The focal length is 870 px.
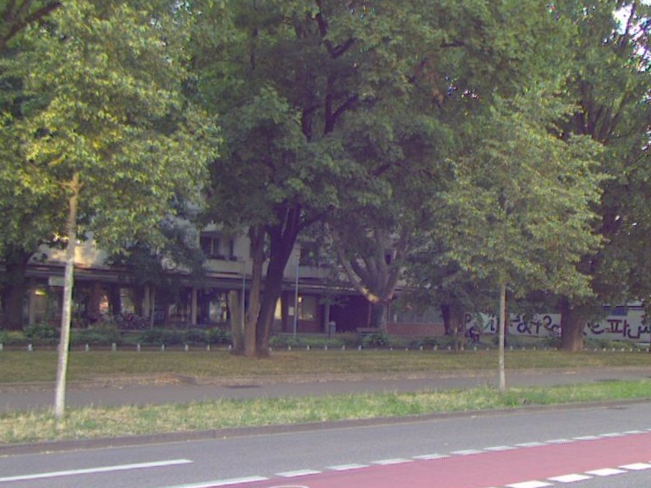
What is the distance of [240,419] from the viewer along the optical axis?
12832 mm

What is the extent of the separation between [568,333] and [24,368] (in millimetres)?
22256

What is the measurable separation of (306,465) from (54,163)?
562 centimetres

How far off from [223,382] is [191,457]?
8.92 metres

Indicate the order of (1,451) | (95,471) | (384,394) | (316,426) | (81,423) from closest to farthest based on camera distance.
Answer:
(95,471)
(1,451)
(81,423)
(316,426)
(384,394)

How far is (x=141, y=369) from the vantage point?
19.3 meters

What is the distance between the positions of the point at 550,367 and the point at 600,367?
109 inches

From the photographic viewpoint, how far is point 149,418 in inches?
499

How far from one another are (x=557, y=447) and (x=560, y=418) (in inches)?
162

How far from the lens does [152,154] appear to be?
38.8 ft

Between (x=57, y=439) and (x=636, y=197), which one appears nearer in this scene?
(x=57, y=439)

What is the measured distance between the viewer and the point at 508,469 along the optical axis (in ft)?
30.4

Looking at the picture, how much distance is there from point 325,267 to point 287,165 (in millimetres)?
49892

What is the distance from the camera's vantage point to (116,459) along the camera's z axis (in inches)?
381

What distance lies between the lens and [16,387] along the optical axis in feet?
52.6

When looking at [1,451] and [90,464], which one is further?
[1,451]

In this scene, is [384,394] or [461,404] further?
[384,394]

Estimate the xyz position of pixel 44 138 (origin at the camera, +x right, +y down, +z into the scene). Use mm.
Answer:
(-3766, -1346, 11811)

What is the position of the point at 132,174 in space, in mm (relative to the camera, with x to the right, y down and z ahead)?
(-2505, -856, 11404)

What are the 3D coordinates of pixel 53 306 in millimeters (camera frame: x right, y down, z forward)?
(-18802, 4182, 59701)

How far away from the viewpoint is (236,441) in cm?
1137

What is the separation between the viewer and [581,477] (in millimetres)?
8760

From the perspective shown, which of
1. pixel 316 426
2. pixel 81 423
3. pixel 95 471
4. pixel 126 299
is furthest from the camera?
pixel 126 299
